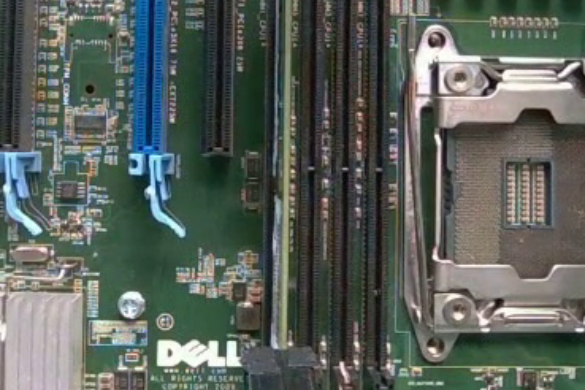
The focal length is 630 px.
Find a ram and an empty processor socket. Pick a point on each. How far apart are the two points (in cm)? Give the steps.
Ram: pixel (284, 111), depth ≈ 18.5 cm
Empty processor socket: pixel (531, 189), depth ≈ 19.3 cm
Gap in the image plane ≈ 8.1 cm
Depth gap = 19.3 - 18.5 = 0.8 cm
Total distance = sqrt(gap in the image plane^2 + depth gap^2) = sqrt(8.1^2 + 0.8^2) = 8.1 cm
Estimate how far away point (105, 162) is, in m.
0.193
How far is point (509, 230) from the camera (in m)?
0.192
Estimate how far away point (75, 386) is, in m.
0.185
